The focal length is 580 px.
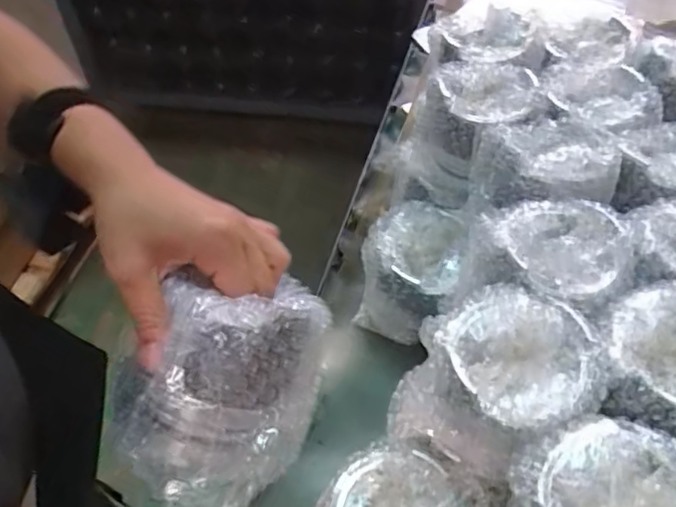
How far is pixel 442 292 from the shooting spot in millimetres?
569

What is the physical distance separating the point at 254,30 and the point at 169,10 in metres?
0.258

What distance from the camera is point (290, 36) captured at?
177.8cm

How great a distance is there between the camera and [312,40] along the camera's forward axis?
173.8cm

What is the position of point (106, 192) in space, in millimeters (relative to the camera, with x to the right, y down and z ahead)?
(-134, -35, 336)

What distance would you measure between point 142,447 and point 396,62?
144.0 cm

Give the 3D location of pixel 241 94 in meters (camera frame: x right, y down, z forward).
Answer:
(-0.324, -0.532, 1.951)

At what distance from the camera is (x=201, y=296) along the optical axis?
315 mm

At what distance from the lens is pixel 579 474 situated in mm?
355

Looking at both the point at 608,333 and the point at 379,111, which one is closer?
the point at 608,333

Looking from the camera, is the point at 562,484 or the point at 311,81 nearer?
the point at 562,484

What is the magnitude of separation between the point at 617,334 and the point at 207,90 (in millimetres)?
1808

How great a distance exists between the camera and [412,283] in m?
0.560

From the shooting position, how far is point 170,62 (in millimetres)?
1909

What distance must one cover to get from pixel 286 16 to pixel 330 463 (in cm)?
146.6

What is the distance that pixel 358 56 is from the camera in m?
1.665

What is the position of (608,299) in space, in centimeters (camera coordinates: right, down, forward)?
(20.1, 3.5, 43.4)

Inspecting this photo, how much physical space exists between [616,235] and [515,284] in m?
0.095

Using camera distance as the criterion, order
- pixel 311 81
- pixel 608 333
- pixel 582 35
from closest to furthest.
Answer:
pixel 608 333 → pixel 582 35 → pixel 311 81

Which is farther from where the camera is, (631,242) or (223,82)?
(223,82)

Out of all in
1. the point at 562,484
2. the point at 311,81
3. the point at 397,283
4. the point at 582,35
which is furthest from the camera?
the point at 311,81

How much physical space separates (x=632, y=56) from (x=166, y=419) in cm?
60.8

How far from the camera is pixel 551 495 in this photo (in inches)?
13.60
